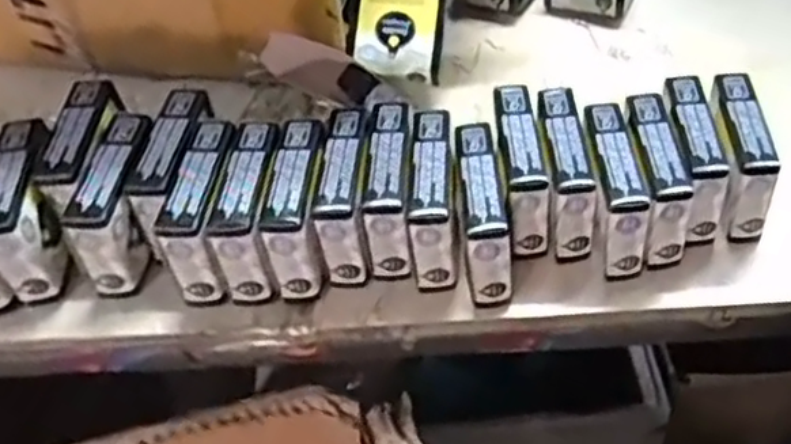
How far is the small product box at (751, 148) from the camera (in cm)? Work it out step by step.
Edges: (743, 73), (756, 240)
Physical span ≈ 8.7 cm
Span in pixels = √((756 - 743)² + (240 - 73)²) = 168 px
Focal length ≈ 870 px
Distance from the camera = focal length × physical span / span in pixels = 870 × 8.7 / 168 = 45.1 cm
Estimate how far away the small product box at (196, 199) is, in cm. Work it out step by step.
Edges: (205, 119), (192, 305)
Physical span ≈ 9.0 cm
Span in pixels = √((205 - 192)² + (305 - 119)²) = 186 px
Distance from the camera = focal length × physical span / span in pixels = 870 × 9.0 / 186 = 42.1 cm
